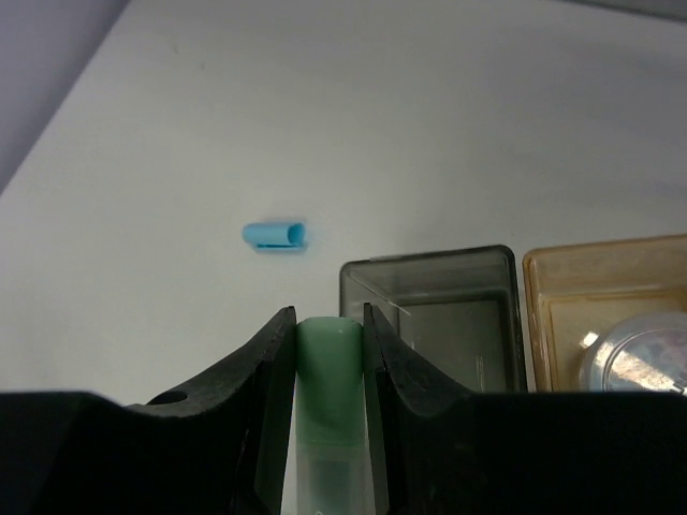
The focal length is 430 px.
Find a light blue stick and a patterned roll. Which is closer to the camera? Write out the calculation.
Light blue stick: at (276, 235), depth ≈ 29.2 cm
Patterned roll: at (644, 355), depth ≈ 16.0 cm
Comparison: 16.0 < 29.2
Closer to the camera: patterned roll
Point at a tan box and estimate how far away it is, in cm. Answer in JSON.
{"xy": [558, 281], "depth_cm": 17.5}
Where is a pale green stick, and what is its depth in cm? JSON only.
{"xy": [330, 370], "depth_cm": 12.3}
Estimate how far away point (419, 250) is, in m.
0.266
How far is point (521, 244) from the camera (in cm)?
24.2
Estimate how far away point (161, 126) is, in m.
0.411
